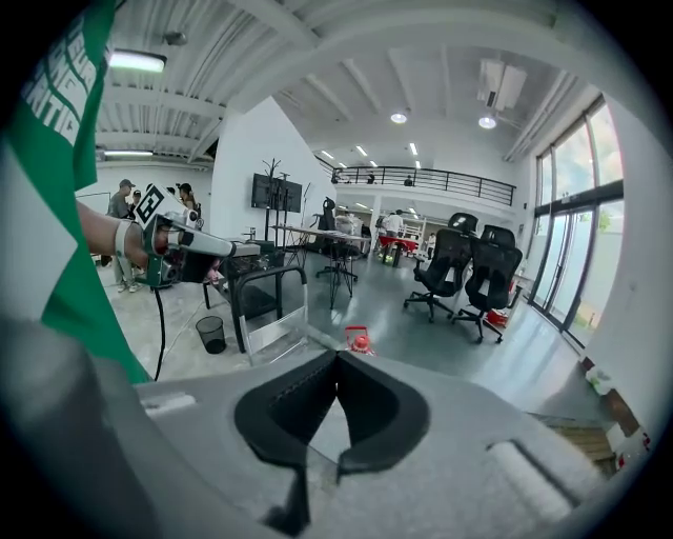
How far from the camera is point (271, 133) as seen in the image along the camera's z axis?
257.5 centimetres

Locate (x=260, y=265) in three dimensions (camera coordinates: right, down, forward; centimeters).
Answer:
(-59.8, -6.7, 116.8)

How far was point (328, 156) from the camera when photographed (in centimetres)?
696.8

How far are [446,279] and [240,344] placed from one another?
6.863 feet

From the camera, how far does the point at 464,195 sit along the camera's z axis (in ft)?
14.639

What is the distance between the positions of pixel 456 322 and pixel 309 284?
196.1 cm

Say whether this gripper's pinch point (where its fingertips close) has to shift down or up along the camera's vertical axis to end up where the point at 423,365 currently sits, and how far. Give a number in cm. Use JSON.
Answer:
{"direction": "down", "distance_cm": 62.4}

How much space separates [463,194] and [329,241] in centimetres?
565.9

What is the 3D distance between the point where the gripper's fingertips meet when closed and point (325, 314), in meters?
1.470

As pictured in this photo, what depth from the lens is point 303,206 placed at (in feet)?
12.961

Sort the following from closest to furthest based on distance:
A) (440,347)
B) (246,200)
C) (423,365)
(423,365)
(440,347)
(246,200)

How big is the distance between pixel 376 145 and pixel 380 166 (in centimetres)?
99.3

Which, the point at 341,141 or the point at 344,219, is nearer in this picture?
the point at 344,219

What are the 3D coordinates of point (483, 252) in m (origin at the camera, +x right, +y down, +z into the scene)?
(1.385, -0.211, 1.179)

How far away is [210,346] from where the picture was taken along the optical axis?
3.581 feet

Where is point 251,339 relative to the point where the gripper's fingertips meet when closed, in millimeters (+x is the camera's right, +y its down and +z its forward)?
(-462, 307, 675)

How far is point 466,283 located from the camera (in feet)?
4.834

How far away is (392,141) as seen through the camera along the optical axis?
5.250 meters

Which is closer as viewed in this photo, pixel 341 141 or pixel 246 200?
pixel 246 200

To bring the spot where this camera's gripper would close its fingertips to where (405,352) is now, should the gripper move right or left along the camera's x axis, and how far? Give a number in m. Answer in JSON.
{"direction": "right", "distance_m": 0.553}

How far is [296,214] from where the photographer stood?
376.3cm

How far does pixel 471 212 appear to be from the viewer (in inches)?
183.88

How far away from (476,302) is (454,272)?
393mm

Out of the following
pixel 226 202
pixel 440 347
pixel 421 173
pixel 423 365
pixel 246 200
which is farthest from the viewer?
pixel 421 173

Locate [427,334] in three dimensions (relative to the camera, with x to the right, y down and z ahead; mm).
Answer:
(889, 586, 1378)

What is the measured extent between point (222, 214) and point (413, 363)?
3472 mm

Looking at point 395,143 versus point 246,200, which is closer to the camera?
point 246,200
